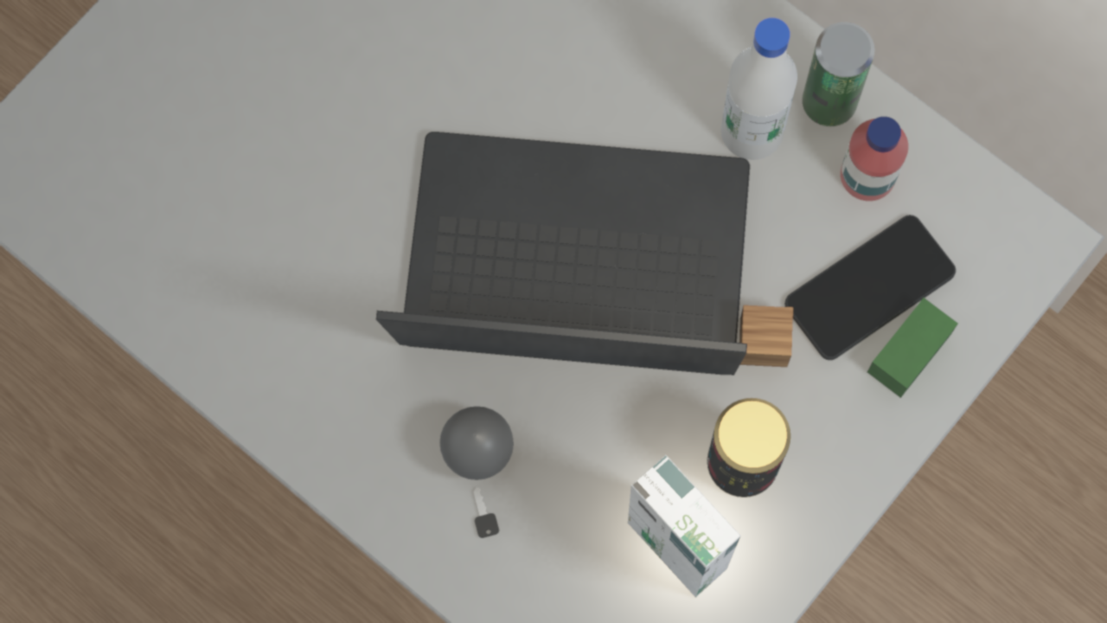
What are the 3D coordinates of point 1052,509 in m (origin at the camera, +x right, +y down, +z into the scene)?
(0.632, 0.250, 2.630)

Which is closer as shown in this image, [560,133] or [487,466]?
[487,466]

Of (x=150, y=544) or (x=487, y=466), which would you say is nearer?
(x=487, y=466)

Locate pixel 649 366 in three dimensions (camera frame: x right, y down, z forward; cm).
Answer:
(8.8, 5.0, 190.4)

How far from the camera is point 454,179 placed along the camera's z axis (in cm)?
196.7

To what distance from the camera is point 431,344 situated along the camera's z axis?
1.897 meters

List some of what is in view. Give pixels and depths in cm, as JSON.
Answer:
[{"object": "can", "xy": [837, 73], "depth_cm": 186.1}]

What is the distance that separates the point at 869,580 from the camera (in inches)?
102.77

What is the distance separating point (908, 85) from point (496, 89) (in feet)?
2.148

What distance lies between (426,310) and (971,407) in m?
0.992

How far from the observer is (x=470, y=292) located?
1.936 metres

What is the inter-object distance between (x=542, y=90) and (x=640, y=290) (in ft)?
0.736

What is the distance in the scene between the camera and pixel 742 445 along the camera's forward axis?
178.0cm

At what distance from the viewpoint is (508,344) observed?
1.835 m

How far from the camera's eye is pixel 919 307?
1896mm

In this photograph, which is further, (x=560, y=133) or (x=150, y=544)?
(x=150, y=544)

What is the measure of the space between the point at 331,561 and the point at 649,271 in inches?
33.82

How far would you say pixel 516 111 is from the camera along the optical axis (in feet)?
6.551
